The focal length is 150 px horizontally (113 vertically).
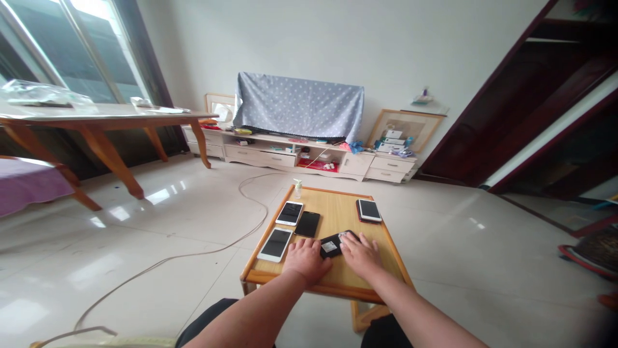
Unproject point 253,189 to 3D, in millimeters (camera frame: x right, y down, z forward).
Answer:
(-588, 150, 1599)

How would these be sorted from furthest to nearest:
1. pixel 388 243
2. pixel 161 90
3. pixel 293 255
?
1. pixel 161 90
2. pixel 388 243
3. pixel 293 255

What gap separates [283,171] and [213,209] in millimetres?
948

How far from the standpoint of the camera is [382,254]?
1.563 feet

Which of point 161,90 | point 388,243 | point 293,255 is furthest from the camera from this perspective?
point 161,90

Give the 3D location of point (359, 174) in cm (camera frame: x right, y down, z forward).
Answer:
(64.1, -7.7, 200.1)

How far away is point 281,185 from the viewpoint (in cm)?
166.7

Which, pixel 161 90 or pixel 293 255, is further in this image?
pixel 161 90

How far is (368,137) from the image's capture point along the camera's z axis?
6.922 ft

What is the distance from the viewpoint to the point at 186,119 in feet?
4.440

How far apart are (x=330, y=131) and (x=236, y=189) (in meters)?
1.345

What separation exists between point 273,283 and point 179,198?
66.05 inches

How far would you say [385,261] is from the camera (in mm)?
455

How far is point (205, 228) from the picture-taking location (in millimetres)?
1059

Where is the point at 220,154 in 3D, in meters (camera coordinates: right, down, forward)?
(-1.217, -0.438, 2.093)

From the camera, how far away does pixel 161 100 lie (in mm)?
1908

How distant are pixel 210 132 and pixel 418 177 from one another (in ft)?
9.886

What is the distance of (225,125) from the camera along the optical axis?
1.976 metres

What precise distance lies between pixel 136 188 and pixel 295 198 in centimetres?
150.3

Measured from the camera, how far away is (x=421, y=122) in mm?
1922

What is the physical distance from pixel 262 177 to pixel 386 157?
148.8cm
